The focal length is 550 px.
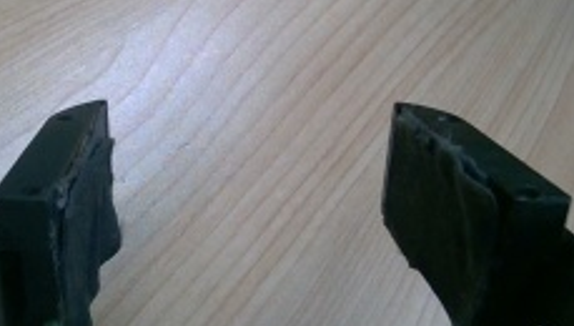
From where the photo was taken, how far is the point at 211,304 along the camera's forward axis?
142 millimetres

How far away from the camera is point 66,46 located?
149 millimetres

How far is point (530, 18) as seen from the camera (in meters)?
0.237

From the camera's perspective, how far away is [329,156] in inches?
6.81

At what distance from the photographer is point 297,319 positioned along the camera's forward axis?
0.150 meters

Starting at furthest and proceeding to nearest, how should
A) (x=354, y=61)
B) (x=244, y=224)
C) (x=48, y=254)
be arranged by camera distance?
1. (x=354, y=61)
2. (x=244, y=224)
3. (x=48, y=254)

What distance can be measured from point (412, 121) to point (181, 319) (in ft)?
0.255

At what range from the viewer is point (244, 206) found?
155 millimetres

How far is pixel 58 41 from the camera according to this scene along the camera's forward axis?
148 mm

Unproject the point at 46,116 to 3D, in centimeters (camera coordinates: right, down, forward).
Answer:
(-6.5, -1.2, 13.9)

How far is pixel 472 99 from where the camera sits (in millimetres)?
207

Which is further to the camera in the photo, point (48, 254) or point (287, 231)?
point (287, 231)

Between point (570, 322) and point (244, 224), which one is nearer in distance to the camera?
point (570, 322)

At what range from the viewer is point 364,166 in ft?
0.580

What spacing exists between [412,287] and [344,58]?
0.076 m

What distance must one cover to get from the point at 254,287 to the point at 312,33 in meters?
0.088

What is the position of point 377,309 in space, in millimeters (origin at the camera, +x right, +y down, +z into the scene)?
(24, 41, 162)

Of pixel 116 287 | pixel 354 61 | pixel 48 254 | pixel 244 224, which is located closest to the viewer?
pixel 48 254

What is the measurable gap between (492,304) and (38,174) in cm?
6.4

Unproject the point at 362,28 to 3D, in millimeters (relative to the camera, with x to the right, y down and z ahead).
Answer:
(26, -48, 198)

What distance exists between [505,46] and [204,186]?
0.139 meters

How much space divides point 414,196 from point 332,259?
0.225 feet

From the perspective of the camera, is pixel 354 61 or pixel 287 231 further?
pixel 354 61
